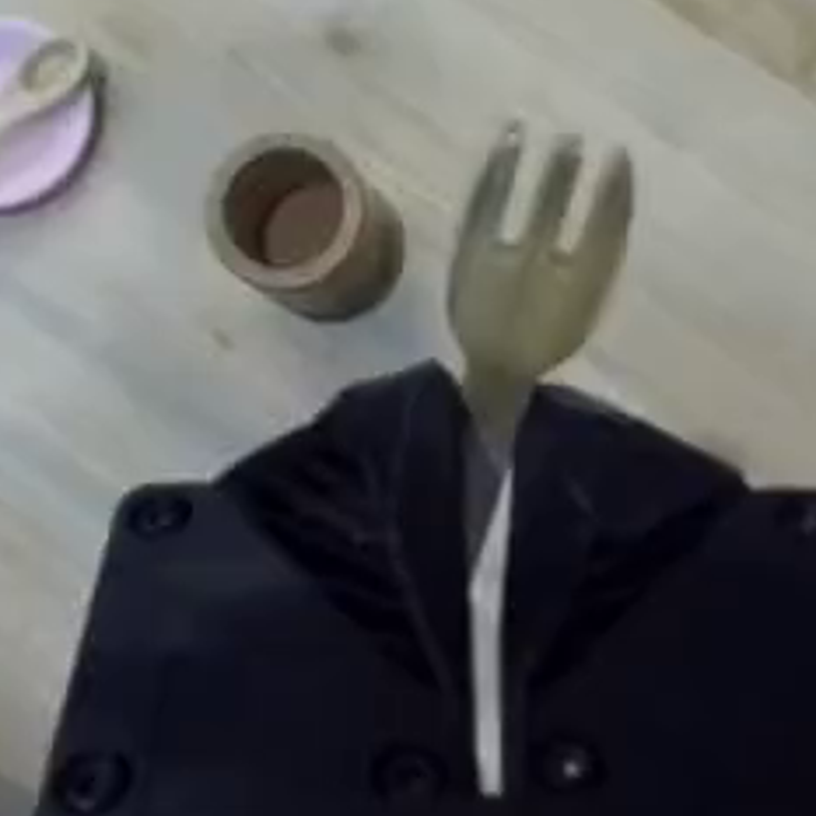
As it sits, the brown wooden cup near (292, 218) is 0.058 m tall.
